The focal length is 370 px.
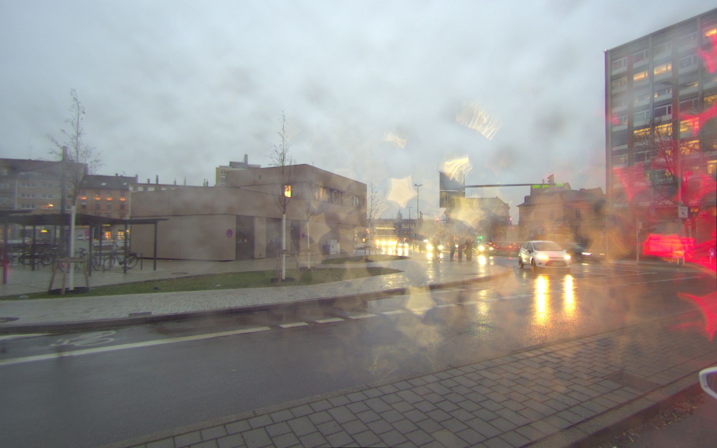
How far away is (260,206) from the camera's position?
26.2 metres

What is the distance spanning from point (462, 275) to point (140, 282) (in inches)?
470

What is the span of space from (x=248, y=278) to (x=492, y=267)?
10738 mm

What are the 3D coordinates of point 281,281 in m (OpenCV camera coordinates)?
(-2.57, 1.71, 11.87)

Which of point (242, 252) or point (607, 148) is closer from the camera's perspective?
point (242, 252)

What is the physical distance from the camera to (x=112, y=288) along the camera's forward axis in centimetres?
1070

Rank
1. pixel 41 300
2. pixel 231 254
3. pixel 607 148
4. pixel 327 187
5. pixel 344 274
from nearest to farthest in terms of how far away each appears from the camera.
pixel 41 300 → pixel 344 274 → pixel 231 254 → pixel 327 187 → pixel 607 148

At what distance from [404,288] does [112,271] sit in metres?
13.5

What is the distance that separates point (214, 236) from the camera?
75.5 feet

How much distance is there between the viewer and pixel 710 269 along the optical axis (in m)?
23.0

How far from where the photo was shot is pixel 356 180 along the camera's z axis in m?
40.6

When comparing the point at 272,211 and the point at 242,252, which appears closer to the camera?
the point at 242,252

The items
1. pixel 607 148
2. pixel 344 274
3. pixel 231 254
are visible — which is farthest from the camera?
pixel 607 148

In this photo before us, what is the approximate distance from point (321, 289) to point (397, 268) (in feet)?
26.0

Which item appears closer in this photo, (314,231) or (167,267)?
(167,267)

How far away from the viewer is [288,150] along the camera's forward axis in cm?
1354

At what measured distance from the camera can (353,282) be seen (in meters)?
11.4

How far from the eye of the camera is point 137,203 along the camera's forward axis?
2623cm

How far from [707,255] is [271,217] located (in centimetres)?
2903

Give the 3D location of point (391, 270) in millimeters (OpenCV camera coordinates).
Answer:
(1294, 1847, 15991)

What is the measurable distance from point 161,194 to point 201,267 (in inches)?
374

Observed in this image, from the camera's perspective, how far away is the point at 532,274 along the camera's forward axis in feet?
59.7

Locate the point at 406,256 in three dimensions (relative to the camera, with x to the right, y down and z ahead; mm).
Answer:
(3241, 2060, 26403)
